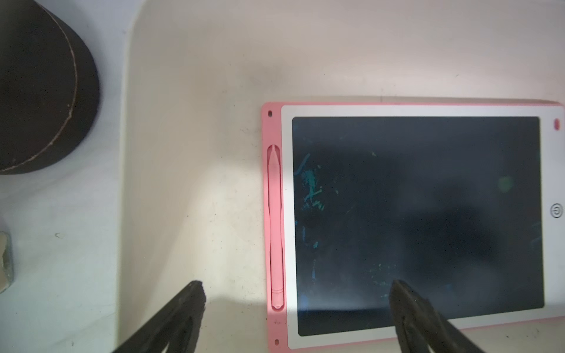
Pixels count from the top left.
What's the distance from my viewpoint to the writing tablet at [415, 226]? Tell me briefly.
That's 16.4cm.
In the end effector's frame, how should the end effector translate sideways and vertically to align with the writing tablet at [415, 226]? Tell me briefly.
Move 10.3cm right and 2.0cm down.
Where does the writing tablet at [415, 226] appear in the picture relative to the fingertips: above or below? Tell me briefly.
The writing tablet at [415, 226] appears above the fingertips in the picture.
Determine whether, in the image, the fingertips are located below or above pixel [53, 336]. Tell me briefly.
The fingertips appear above pixel [53, 336] in the image.
